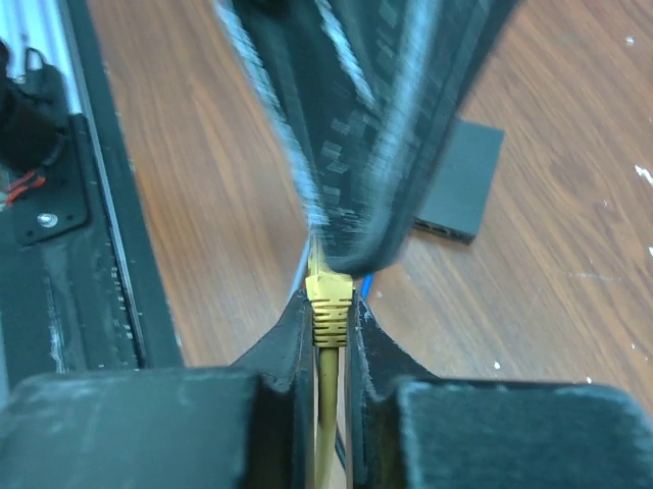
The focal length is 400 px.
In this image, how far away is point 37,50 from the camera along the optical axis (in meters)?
0.439

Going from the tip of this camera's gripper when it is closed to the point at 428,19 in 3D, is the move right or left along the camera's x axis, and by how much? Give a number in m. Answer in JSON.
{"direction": "right", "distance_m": 0.019}

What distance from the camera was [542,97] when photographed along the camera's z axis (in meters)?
0.372

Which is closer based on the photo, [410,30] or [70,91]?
[410,30]

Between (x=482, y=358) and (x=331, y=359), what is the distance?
22.4cm

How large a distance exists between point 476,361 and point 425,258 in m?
0.091

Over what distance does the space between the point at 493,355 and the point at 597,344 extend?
0.080 m

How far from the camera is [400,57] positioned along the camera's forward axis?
8.1 centimetres

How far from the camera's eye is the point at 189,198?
37.9 cm

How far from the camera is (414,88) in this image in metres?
0.077

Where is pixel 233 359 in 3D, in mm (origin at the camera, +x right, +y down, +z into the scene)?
(-84, 90, 332)

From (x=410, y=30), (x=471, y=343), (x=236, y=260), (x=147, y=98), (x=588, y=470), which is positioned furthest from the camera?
(x=147, y=98)

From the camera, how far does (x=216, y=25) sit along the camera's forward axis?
437 mm

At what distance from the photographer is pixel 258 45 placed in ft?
0.320

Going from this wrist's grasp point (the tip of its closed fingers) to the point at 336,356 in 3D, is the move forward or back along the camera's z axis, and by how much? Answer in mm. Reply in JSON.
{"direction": "back", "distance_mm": 21}

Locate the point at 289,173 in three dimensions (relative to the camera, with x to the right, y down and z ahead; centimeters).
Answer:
(-4.2, -7.2, 37.6)

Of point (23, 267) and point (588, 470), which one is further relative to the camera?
point (23, 267)

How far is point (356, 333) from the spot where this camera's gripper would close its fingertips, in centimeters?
4.6

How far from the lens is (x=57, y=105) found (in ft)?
1.358

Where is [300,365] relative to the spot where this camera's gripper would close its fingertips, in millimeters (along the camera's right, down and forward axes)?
(-6, 6, -64)

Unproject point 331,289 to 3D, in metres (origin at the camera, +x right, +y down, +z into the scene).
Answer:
(-0.001, 0.012, 0.127)

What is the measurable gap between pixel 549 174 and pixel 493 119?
0.236 ft

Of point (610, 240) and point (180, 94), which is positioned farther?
point (180, 94)

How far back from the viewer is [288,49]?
0.331ft

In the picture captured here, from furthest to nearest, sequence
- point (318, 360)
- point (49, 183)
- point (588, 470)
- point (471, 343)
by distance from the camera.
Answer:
point (49, 183) → point (471, 343) → point (318, 360) → point (588, 470)

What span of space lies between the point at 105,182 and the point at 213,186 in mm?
115

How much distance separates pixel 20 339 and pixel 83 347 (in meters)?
0.059
